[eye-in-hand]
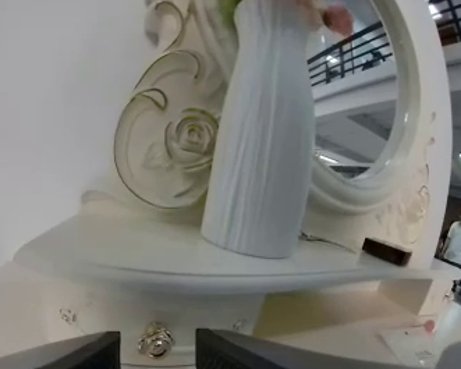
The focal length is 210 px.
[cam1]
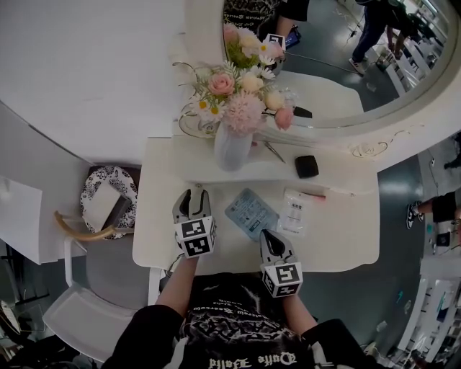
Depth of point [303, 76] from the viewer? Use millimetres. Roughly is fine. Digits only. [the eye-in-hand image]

188

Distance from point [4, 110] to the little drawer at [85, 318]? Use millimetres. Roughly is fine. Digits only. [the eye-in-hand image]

262

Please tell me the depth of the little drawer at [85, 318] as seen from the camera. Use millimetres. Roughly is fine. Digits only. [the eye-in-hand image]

92

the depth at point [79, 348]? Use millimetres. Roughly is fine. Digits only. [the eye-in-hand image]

49

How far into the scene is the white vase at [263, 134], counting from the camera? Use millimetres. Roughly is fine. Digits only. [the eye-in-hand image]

165

